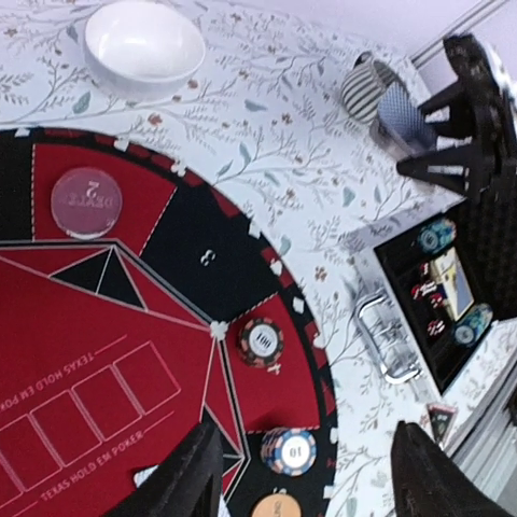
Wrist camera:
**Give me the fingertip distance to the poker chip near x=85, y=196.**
~10 in

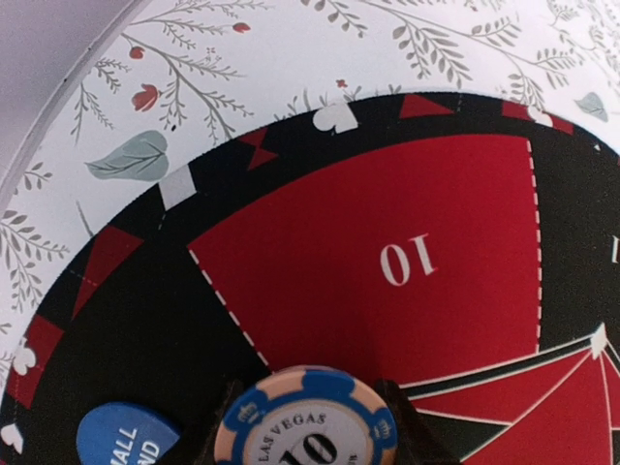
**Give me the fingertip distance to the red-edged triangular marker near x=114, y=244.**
~3 in

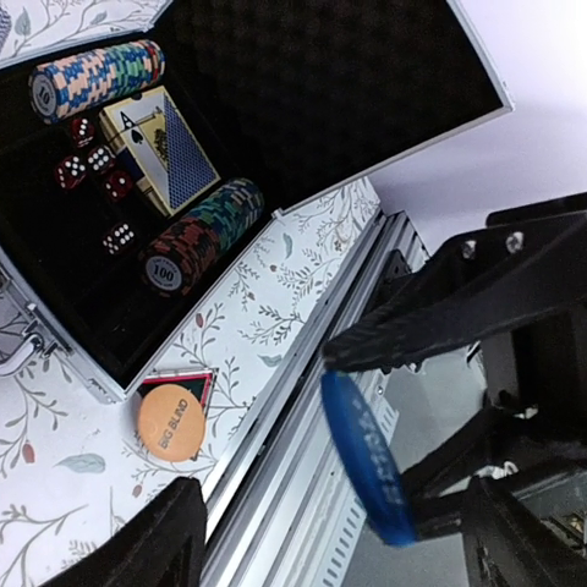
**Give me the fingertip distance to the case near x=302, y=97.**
~11 in

